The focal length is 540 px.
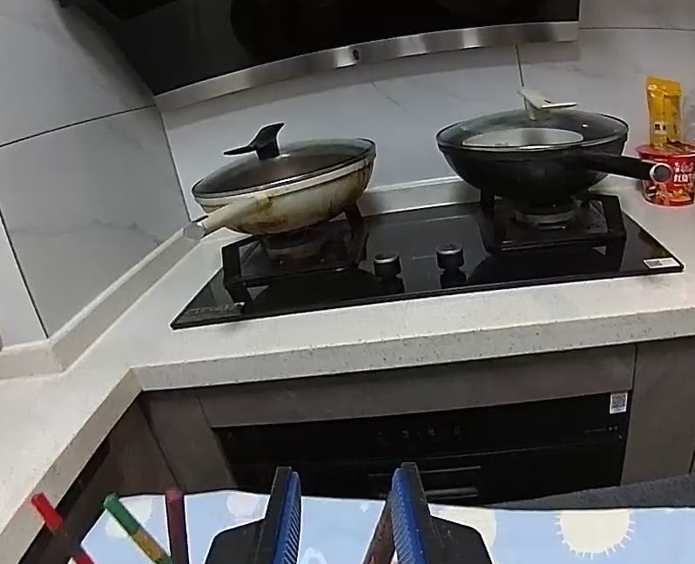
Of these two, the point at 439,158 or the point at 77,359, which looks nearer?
the point at 77,359

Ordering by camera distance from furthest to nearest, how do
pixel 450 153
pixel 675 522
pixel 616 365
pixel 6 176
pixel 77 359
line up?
pixel 450 153, pixel 77 359, pixel 6 176, pixel 616 365, pixel 675 522

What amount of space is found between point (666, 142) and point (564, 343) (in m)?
0.670

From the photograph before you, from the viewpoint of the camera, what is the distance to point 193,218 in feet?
4.159

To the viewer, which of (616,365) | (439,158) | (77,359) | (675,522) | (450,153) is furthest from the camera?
(439,158)

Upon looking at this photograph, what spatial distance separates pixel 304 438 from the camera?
0.733 metres

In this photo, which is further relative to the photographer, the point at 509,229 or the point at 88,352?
the point at 509,229

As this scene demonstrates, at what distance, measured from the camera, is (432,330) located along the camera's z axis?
63.6 centimetres

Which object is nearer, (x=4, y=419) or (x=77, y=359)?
(x=4, y=419)

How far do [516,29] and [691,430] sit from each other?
781mm

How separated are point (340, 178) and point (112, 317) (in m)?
0.457

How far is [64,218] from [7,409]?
32.2 cm

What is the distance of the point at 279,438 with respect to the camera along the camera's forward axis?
73.9 centimetres

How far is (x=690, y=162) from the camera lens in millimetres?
872

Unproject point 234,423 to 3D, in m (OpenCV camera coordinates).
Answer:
(-0.160, 0.198, 0.734)

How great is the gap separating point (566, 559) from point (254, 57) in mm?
1009

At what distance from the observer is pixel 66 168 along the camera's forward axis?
2.681 ft

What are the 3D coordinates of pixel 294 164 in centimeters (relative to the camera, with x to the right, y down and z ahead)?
(-8.2, -18.8, 83.9)

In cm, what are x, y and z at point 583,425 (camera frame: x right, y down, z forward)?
(32.2, 18.7, 66.6)

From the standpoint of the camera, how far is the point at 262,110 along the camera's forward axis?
3.739 ft

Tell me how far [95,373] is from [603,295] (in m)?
0.700

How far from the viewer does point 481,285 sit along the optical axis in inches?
28.44

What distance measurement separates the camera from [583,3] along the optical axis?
3.127 ft
